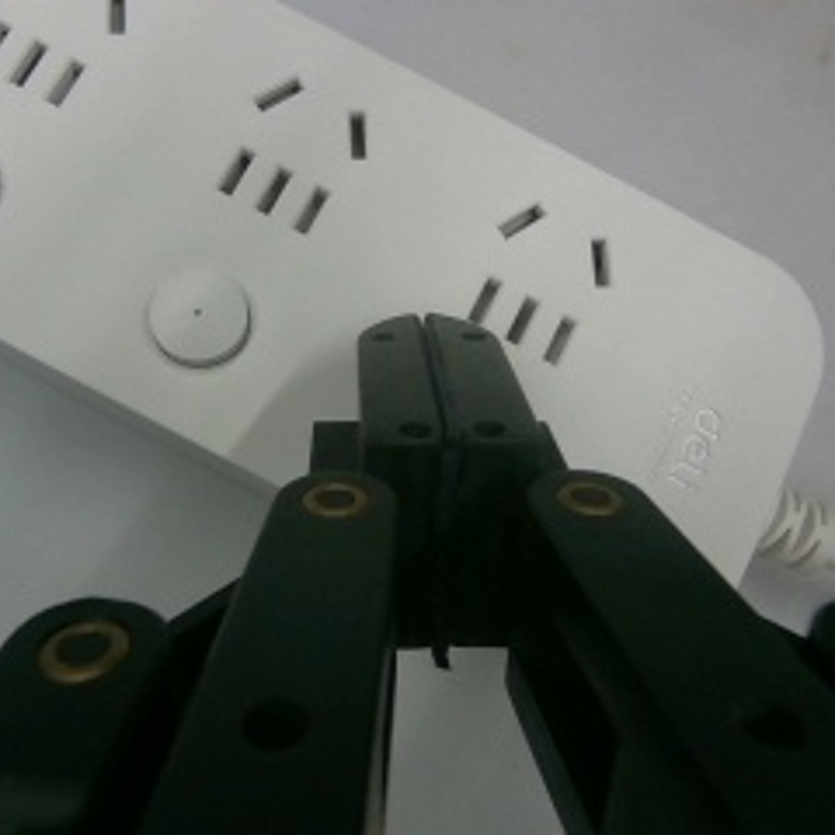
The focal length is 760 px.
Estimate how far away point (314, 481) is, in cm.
7.7
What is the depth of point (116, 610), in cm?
6.4
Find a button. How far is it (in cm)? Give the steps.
Pixel: (200, 318)
Endpoints: (147, 318), (248, 318)
Span in pixels = 248 - 147 = 101 px
Actual span ≈ 1.4 cm
Depth = focal length × actual span / span in pixels = 760 × 1.4 / 101 = 10.5 cm
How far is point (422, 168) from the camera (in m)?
0.116
